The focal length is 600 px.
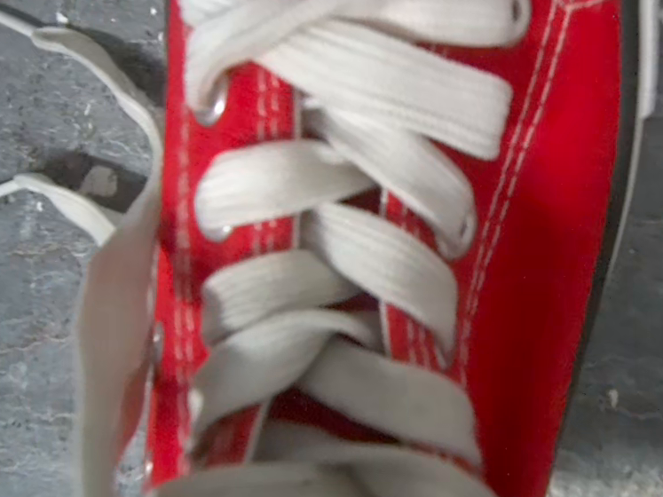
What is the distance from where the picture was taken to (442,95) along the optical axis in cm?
7.9

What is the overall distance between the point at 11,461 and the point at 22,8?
11.1 centimetres

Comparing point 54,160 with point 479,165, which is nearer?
point 479,165

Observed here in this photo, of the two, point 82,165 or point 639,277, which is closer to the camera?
point 639,277

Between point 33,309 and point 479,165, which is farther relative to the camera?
point 33,309

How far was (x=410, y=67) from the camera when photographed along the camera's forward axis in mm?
79

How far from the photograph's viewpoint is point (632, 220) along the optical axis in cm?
11.7

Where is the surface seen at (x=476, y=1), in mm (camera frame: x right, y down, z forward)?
(19, -31, 77)

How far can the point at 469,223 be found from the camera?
8.5cm

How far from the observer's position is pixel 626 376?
12.2cm

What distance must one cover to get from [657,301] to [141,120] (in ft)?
0.424

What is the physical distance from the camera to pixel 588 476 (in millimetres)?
128

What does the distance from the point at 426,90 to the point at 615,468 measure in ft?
0.311

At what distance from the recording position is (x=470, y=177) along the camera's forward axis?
3.34 inches

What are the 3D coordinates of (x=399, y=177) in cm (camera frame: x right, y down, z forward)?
(1.0, -0.9, 8.1)

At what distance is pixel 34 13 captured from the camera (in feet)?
0.564

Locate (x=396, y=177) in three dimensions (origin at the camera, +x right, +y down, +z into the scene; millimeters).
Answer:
(9, -9, 81)

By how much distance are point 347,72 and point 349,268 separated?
24 millimetres

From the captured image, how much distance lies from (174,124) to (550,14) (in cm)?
5.7

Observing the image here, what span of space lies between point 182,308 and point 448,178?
41 millimetres

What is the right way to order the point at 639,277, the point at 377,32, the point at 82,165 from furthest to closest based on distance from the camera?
the point at 82,165 → the point at 639,277 → the point at 377,32

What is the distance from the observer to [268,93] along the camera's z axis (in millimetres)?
84

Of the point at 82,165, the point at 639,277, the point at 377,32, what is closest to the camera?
the point at 377,32
